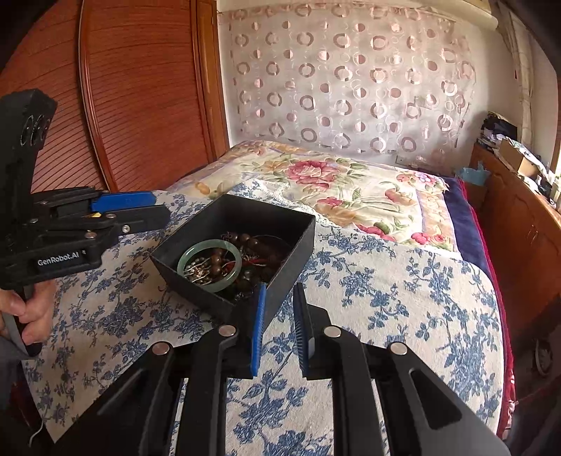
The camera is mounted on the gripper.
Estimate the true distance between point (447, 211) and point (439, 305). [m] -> 0.885 m
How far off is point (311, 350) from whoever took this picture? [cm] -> 7.4 cm
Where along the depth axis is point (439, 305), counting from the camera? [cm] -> 18.5 cm
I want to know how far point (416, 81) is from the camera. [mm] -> 1151 mm
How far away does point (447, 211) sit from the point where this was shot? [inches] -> 31.1 in
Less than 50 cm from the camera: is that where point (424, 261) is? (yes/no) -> yes
